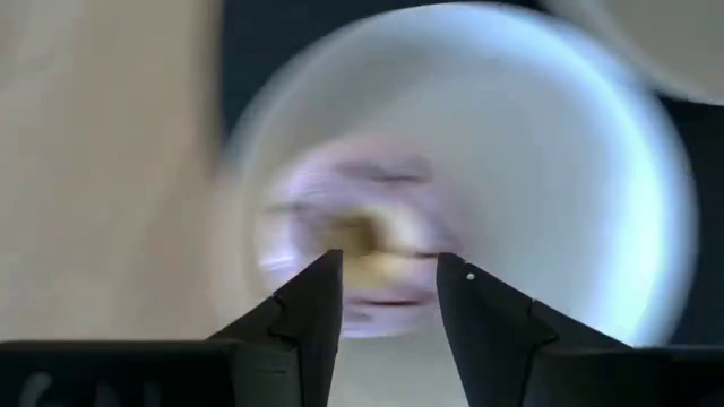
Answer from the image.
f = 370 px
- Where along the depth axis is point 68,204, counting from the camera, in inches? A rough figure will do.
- Roughly 7 inches from the viewpoint.
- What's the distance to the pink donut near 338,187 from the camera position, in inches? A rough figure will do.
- Looks like 6 inches.
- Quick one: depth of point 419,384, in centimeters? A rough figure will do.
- Looks like 18 centimeters.
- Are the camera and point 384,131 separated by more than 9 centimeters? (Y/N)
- Y
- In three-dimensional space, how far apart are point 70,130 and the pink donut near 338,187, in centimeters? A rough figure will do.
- Just about 13 centimeters.
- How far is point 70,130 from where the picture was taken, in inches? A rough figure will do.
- The depth is 7 inches.
